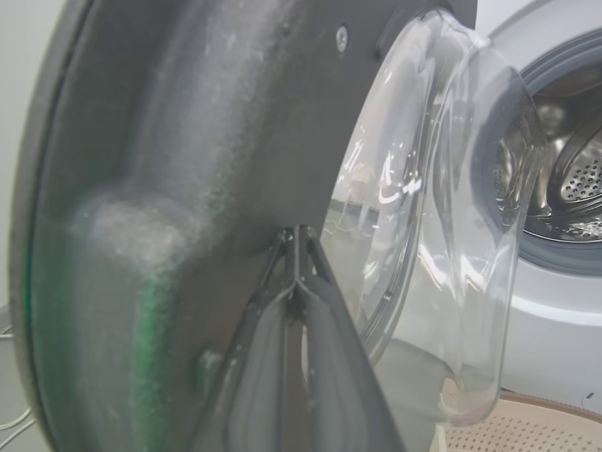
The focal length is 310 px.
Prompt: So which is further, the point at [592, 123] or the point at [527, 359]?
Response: The point at [592, 123].

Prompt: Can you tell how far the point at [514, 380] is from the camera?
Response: Roughly 0.589m.

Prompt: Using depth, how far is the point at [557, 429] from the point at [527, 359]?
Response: Roughly 0.116m.

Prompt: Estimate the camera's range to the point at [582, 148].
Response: Roughly 0.682m.

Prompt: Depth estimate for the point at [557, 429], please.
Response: Roughly 0.468m.

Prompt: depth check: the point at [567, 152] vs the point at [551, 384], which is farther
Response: The point at [567, 152].

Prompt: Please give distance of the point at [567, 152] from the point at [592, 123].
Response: Roughly 0.075m.

